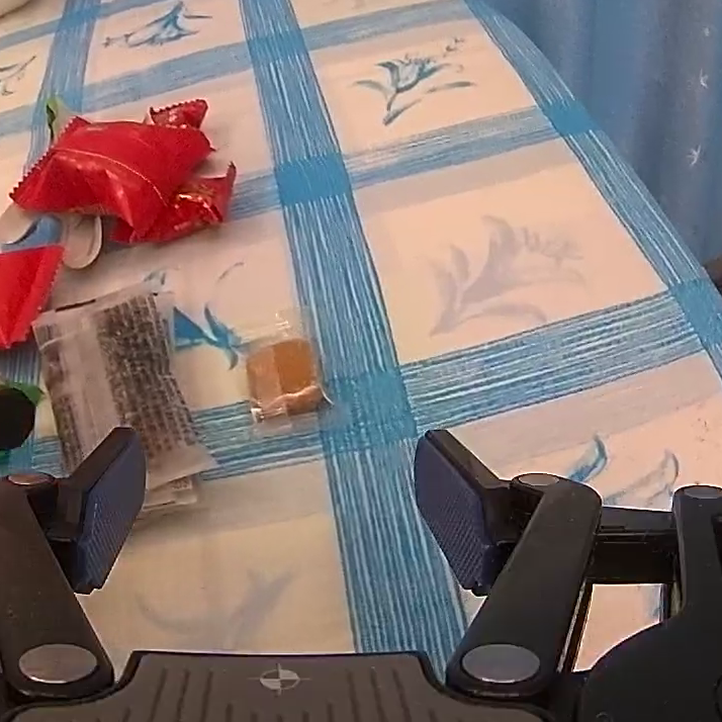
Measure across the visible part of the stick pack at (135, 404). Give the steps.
Actual span ≈ 3.9 cm
Edges: (57, 429), (180, 390)
Span in the image = √((180 − 57)² + (429 − 390)²) = 129 px
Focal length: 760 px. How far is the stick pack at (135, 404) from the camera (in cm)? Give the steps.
Depth = focal length × actual span / span in the image = 760 × 3.9 / 129 = 23.0 cm
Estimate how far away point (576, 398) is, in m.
0.21
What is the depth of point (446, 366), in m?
0.23
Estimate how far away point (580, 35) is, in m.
0.76
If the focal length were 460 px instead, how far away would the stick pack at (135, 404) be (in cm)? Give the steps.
Depth = focal length × actual span / span in the image = 460 × 3.9 / 129 = 13.9 cm
